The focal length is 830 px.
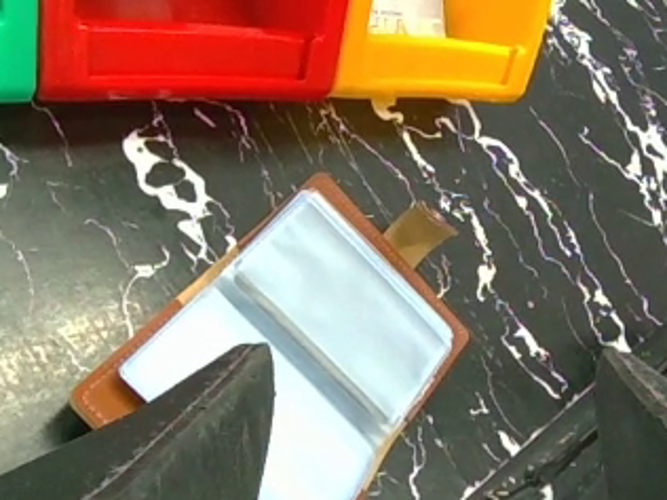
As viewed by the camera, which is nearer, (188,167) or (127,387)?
(127,387)

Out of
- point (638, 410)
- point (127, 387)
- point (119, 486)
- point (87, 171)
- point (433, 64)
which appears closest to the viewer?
point (119, 486)

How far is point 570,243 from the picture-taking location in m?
0.451

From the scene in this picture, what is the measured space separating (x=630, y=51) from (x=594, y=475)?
306mm

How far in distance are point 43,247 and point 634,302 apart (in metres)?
0.314

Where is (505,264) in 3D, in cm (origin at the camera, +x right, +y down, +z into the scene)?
(8.9, 0.8, 42.1)

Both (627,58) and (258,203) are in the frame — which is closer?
(258,203)

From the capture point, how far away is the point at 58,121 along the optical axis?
336 millimetres

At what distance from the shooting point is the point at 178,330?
0.997 feet

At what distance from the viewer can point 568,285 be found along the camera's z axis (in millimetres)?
438

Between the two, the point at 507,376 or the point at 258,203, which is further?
the point at 507,376

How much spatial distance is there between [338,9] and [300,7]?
0.82 inches

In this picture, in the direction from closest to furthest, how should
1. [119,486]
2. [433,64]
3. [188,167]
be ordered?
[119,486] → [188,167] → [433,64]

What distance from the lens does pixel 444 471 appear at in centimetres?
35.6

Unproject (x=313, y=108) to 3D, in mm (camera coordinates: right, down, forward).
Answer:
(-9, -67, 400)

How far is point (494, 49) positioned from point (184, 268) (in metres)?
0.189

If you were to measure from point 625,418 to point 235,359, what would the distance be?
0.203 feet

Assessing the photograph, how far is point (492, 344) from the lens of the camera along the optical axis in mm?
396

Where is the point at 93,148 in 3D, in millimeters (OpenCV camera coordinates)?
(-92, -39, 338)

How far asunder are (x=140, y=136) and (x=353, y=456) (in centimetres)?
15.5

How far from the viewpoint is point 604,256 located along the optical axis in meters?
0.460

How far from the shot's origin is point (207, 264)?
0.342m

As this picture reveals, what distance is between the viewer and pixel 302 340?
13.13 inches
